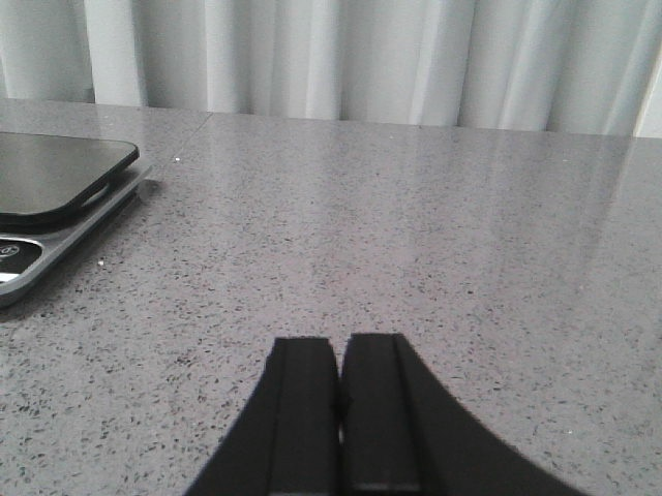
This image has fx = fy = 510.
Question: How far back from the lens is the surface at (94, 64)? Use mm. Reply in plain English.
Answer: The distance from the camera to the surface at (94, 64) is 663mm.

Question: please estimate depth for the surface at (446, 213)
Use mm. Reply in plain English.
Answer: The depth of the surface at (446, 213) is 417mm.

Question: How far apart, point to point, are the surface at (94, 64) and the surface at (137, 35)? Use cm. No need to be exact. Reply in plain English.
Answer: distance from the surface at (94, 64) to the surface at (137, 35) is roughly 8cm

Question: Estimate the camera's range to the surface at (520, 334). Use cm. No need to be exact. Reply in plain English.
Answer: Seen from the camera, the surface at (520, 334) lies at a depth of 27cm.

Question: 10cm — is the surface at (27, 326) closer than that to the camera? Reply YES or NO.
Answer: NO

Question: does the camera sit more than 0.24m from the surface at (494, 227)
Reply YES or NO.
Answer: YES

